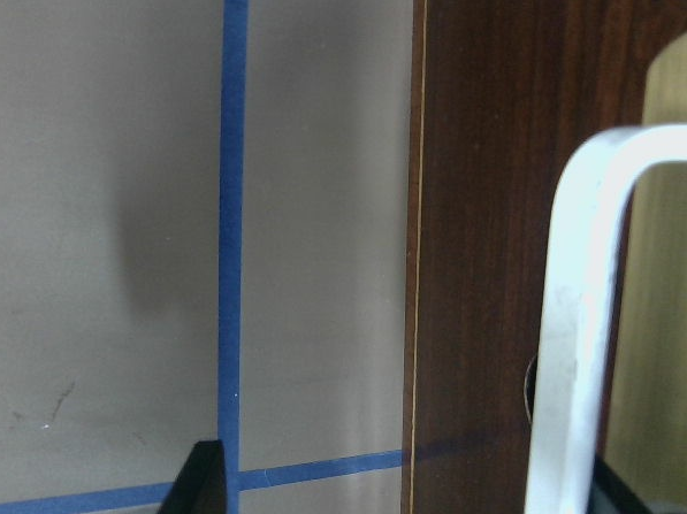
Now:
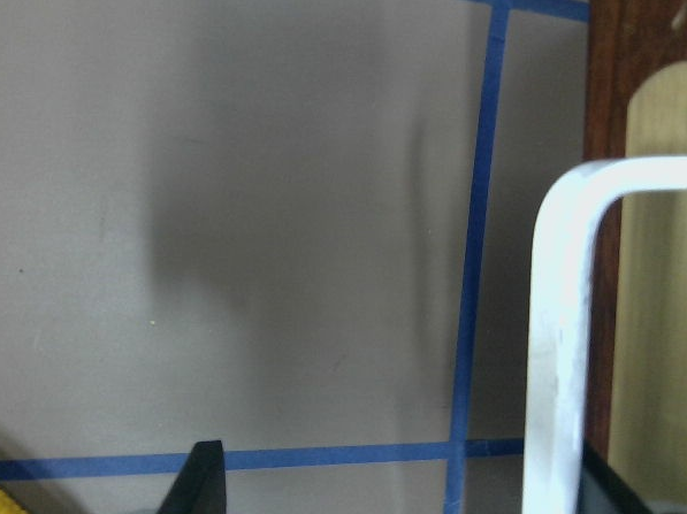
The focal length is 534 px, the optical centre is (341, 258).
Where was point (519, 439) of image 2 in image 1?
[306, 465]
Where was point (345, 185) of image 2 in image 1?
[45, 186]
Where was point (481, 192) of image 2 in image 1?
[233, 189]
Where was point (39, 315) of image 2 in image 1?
out of view
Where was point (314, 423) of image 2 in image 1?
[37, 471]
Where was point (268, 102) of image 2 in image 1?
out of view
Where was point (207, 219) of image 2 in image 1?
out of view
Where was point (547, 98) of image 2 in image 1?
[310, 74]
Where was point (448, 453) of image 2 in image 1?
hidden
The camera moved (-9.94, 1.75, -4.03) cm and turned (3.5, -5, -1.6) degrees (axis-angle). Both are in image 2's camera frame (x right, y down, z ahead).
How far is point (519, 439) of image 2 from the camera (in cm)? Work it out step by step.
In image 1: (306, 465)
Lens distortion: small
Corrected for the turn = (306, 465) rotated by (-3.5, 5, 1.6) degrees = (346, 502)
Shift in x = 346 - 519 = -173 px
Pixels from centre = 346 - 341 = 5 px
Depth = (focal length * move right - pixels from centre * move ahead) / shift = (534 * (-9.94) - 5 * (-4.03)) / (-173) = (-5307.96 - (-20.15)) / (-173) = -5287.81 / (-173) = 30.6 cm
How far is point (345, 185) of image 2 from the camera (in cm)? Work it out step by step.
In image 1: (45, 186)
Lens distortion: small
Corrected for the turn = (45, 186) rotated by (-3.5, 5, 1.6) degrees = (106, 214)
Shift in x = 106 - 345 = -239 px
Pixels from centre = 106 - 341 = -235 px
Depth = (focal length * move right - pixels from centre * move ahead) / shift = (534 * (-9.94) - (-235) * (-4.03)) / (-239) = (-5307.96 - 947.05) / (-239) = -6255.01 / (-239) = 26.2 cm
